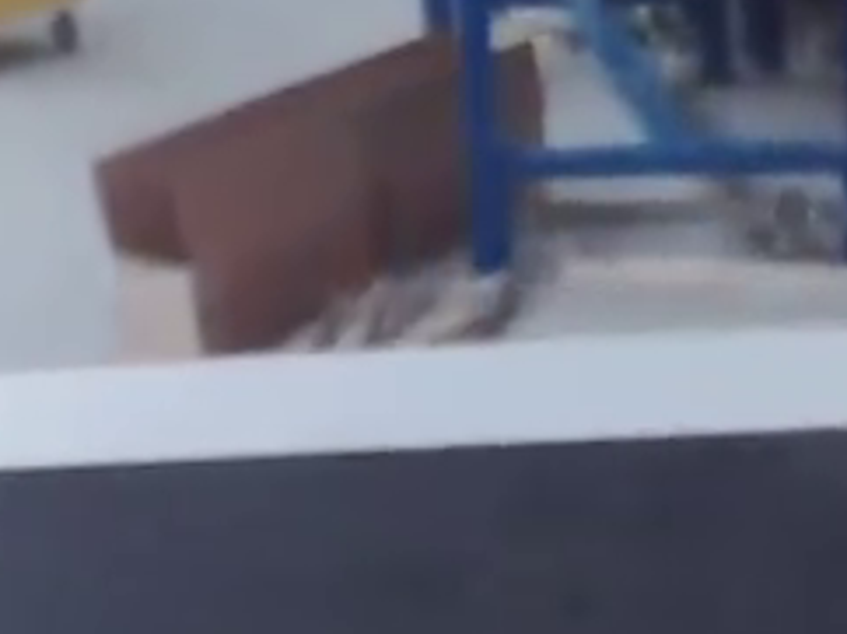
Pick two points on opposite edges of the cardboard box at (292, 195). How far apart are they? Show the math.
Real span ~ 37.5 cm
Opposite edges: (257, 98), (333, 305)
Span in pixels = sqrt((333 - 257)**2 + (305 - 98)**2) = 221 px
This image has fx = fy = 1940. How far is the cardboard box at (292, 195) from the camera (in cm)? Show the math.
Distance from the camera = focal length * real span / span in pixels = 1940 * 37.5 / 221 = 329.2 cm
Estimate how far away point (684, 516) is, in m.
0.89
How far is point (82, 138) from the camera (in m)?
4.41
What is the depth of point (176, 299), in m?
2.94
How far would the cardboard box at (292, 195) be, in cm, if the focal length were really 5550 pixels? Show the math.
Distance from the camera = focal length * real span / span in pixels = 5550 * 37.5 / 221 = 941.7 cm
